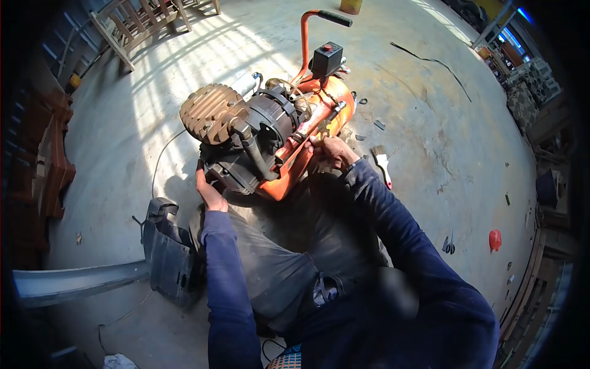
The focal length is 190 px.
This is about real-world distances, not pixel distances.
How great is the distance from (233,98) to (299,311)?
44.8cm

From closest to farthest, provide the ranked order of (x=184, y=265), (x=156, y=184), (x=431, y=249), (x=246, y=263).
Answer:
1. (x=431, y=249)
2. (x=246, y=263)
3. (x=184, y=265)
4. (x=156, y=184)

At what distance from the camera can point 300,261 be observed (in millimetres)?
446

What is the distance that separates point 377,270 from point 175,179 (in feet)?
2.910

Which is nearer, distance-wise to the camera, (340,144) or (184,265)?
(340,144)

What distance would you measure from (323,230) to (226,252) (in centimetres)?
24.4

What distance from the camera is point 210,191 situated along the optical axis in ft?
1.198

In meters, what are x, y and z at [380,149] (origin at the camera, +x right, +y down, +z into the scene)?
(0.401, -0.201, 0.790)

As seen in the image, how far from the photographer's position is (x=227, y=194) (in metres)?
0.762

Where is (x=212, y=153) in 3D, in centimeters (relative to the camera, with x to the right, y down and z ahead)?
(-15.5, -7.8, 33.7)

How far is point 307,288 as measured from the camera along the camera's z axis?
0.402m

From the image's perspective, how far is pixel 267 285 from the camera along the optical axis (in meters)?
0.401

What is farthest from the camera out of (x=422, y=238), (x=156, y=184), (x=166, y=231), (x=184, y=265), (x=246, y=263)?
(x=156, y=184)

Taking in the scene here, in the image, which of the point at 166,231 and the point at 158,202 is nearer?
the point at 158,202

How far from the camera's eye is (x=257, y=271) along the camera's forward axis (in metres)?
0.404

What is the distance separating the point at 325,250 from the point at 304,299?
131 mm

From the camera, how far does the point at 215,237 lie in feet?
1.165

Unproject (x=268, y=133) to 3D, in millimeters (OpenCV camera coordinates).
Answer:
(-45, -109, 333)

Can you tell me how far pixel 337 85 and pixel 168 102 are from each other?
92.4cm

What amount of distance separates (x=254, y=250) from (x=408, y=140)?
0.903 meters

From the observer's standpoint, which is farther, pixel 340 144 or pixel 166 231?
pixel 166 231

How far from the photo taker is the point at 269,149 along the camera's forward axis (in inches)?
15.24

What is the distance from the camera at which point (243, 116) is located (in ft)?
0.829
